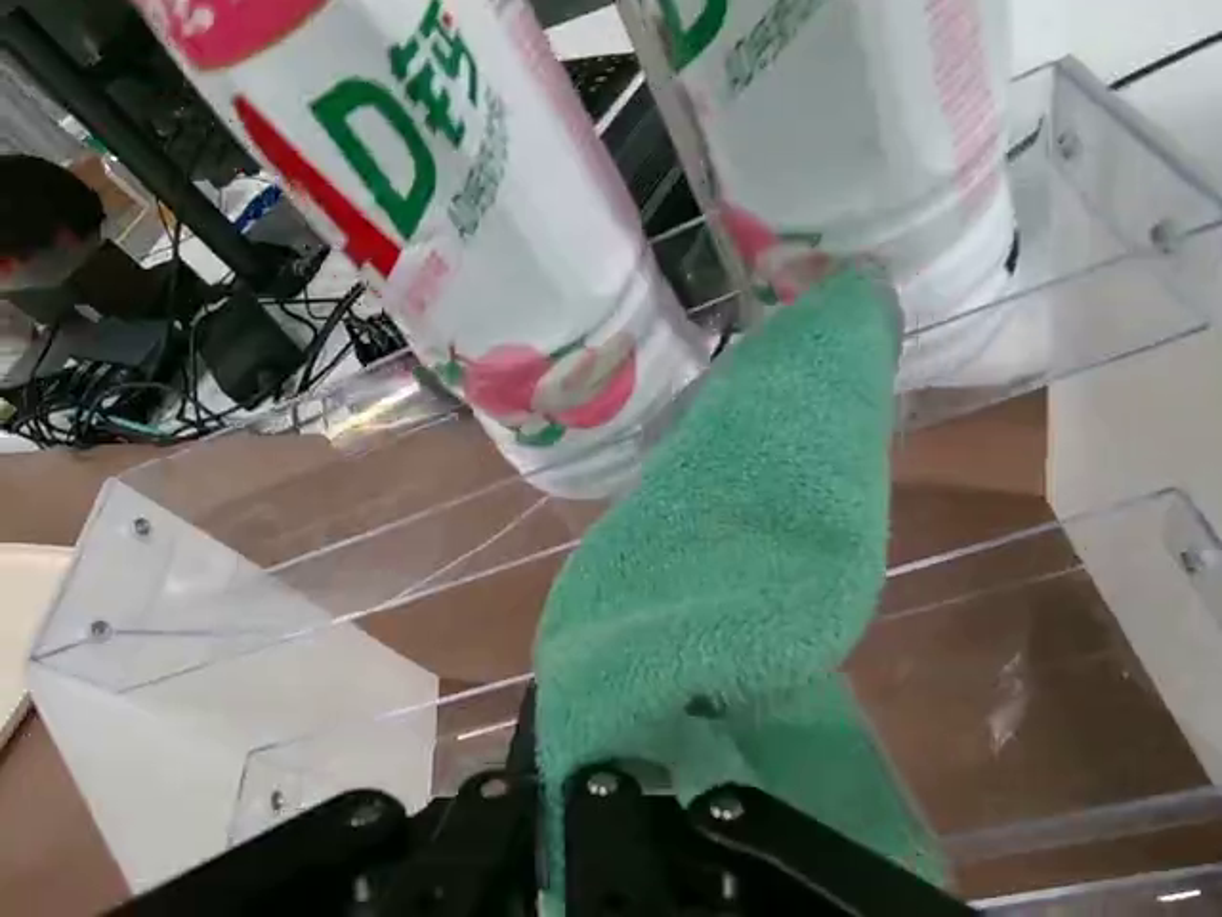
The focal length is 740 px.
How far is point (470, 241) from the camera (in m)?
0.143
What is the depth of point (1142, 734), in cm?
28.3
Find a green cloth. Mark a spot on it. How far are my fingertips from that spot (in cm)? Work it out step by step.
Where the fingertips would meet: at (572, 721), depth ~ 15.6 cm
Green cloth: at (718, 597), depth ~ 13.1 cm
Forward = object depth - fingertip depth = 13.1 - 15.6 = -2.5 cm
Right of the fingertips ~ 2.7 cm
Down from the fingertips ~ -3.1 cm
Distance = sqrt(forward**2 + right**2 + down**2) = sqrt((-2.5)**2 + 2.7**2 + (-3.1)**2) = 4.8 cm
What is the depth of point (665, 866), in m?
0.084
